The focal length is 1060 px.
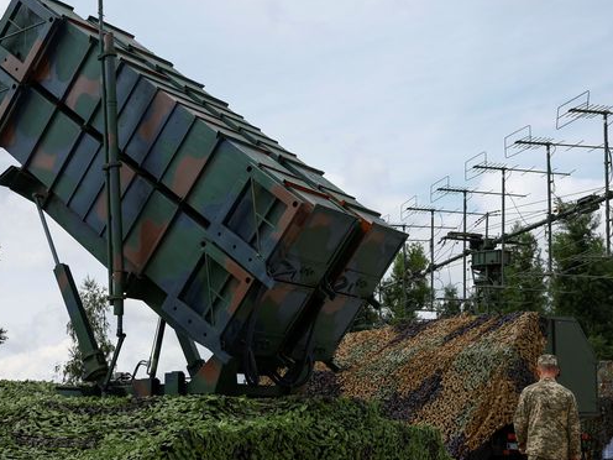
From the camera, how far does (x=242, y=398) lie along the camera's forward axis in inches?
349

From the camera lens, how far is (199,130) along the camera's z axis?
1012 centimetres

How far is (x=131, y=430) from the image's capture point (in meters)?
8.30

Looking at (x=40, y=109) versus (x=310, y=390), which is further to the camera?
(x=310, y=390)

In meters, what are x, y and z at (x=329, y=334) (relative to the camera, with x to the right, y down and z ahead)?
(0.24, 1.10, 11.11)

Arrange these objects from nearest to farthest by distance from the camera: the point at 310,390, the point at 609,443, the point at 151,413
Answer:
the point at 151,413 < the point at 310,390 < the point at 609,443

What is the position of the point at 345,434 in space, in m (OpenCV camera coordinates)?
(0.34, 1.76, 9.12)

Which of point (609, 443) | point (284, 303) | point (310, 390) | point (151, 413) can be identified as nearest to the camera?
point (151, 413)

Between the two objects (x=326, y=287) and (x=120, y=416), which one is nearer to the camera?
(x=120, y=416)

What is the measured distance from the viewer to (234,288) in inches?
386

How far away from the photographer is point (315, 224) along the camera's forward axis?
9853 mm

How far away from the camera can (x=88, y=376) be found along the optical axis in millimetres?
10962

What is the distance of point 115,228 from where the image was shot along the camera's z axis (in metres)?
10.3

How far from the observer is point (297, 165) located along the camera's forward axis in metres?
11.3

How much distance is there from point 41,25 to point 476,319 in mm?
10165

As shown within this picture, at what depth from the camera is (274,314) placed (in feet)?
33.8

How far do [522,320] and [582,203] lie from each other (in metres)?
12.0

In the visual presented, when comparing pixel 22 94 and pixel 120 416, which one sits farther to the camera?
pixel 22 94

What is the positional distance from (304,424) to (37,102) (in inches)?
186

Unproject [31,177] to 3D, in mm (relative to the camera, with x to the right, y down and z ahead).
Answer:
(-2929, -559, 11357)

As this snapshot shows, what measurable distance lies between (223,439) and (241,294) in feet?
6.63

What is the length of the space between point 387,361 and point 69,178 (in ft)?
31.2

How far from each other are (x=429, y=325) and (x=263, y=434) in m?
12.0
